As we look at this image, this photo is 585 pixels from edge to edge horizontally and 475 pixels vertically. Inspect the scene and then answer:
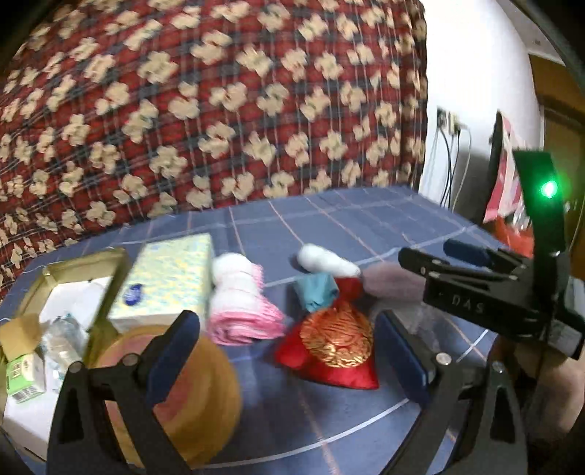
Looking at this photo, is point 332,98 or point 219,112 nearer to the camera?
point 219,112

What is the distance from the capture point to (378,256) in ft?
1.006

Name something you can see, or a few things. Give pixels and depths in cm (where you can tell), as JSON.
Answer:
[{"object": "blue checked cloth", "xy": [365, 227], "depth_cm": 38.6}, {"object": "open gold box", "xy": [73, 292]}, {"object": "red plaid bear-print quilt", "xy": [219, 109], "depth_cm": 36.3}, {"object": "teal cloth", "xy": [316, 292], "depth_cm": 20.9}, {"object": "tissue box", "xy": [168, 281], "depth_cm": 18.3}, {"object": "white roll", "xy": [325, 261], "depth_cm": 25.4}]

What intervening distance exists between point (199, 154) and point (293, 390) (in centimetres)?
43.4

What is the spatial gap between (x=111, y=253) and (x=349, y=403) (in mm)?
324

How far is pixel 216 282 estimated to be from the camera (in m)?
0.214

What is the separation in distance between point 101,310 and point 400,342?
232 mm

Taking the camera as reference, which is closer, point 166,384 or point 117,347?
point 166,384

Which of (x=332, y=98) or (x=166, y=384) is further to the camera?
(x=332, y=98)

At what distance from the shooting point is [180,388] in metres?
0.102

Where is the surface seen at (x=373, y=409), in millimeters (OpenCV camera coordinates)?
(66, 121, 128)

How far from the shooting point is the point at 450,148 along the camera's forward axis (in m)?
0.623

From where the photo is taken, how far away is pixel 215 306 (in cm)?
17.1

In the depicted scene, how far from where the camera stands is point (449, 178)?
59.2 centimetres

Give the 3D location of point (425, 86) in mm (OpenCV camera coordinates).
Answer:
(415, -486, 429)

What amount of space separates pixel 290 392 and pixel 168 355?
0.113 meters

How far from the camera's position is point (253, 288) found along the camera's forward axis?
20.0cm

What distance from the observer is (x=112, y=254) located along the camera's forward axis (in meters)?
0.238
